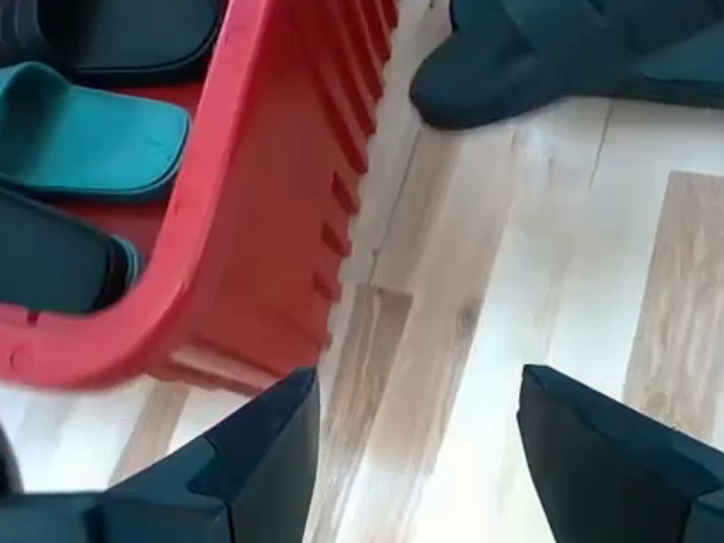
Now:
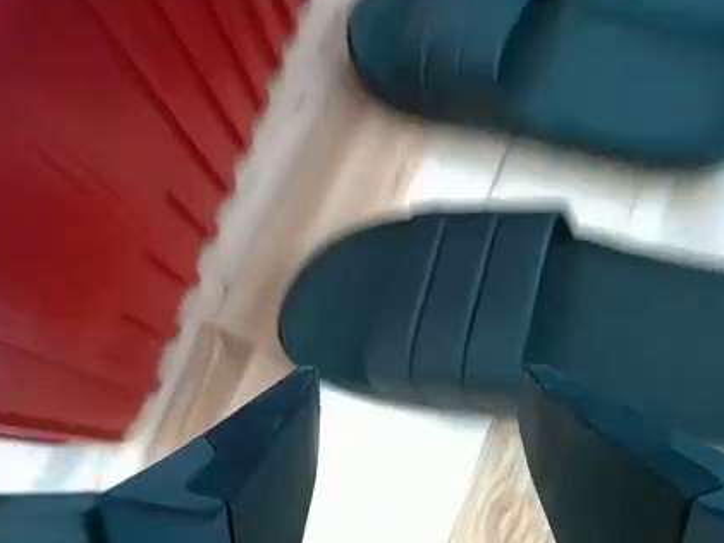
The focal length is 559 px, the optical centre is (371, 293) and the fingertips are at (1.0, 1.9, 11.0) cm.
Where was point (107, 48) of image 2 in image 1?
[304, 55]
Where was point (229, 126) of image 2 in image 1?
[362, 111]
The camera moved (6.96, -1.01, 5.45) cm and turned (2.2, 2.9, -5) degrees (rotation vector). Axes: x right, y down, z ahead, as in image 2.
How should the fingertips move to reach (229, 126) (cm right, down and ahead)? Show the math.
In image 1: (362, 111)
Lens distortion: small
Corrected for the turn = (362, 111) rotated by (-2.2, -2.9, 5) degrees = (349, 133)
Parallax in x = 349 - 229 = 120 px
Pixels from centre = 349 - 371 = -22 px
Depth = (focal length * move right - pixels from centre * move ahead) / parallax = (559 * 6.96 - (-22) * 5.45) / 120 = (3890.64 - (-119.9)) / 120 = 4010.54 / 120 = 33.4 cm
Right of the camera ≈ -8.6 cm
Down from the camera ≈ -10.1 cm
From the fingertips = (right, down, depth) - fingertips = (-8.6, -10.1, 33.4) - (1.0, 1.9, 11.0) = (-9.6, -12.0, 22.4) cm
Between the fingers? no
